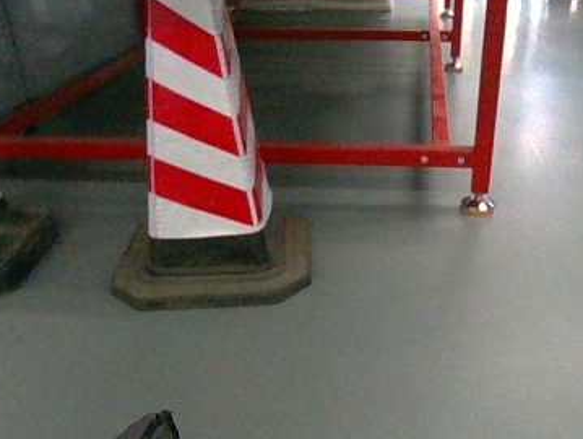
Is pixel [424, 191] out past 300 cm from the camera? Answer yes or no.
No
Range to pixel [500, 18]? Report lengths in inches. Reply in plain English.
Looking through the camera, pixel [500, 18] is about 50.7 in away.
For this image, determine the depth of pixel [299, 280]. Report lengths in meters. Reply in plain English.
Looking through the camera, pixel [299, 280] is about 1.209 m away.
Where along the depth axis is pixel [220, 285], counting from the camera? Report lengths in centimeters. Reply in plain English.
The camera is separated from pixel [220, 285] by 119.9 cm.
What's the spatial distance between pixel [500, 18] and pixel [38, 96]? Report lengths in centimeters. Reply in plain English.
Pixel [500, 18] and pixel [38, 96] sit about 147.9 cm from each other.
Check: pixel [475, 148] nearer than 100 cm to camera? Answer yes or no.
No
